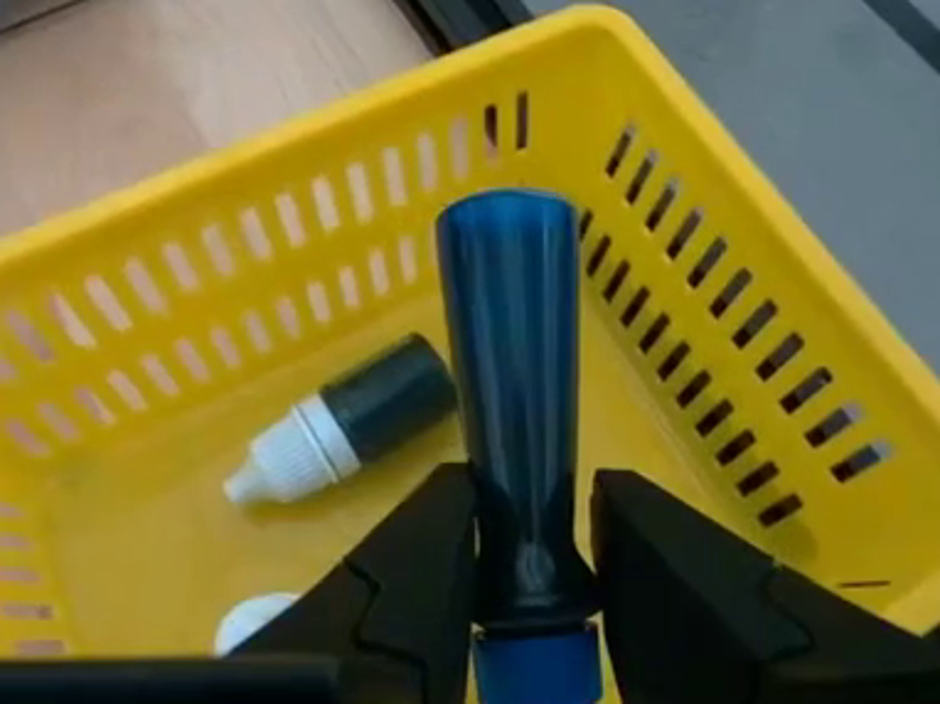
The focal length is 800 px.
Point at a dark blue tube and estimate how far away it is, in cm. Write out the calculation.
Pixel: (515, 414)
Endpoints: (467, 457), (578, 447)
Apparent size = √((578 − 467)² + (457 − 447)²) = 111 px
Physical size ≈ 1.4 cm
Distance = focal length × physical size / apparent size = 800 × 1.4 / 111 = 10.1 cm
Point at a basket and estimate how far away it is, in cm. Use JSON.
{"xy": [768, 407], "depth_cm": 13.6}
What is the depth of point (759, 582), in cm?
7.1
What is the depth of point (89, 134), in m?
0.201
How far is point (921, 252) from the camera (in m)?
1.053
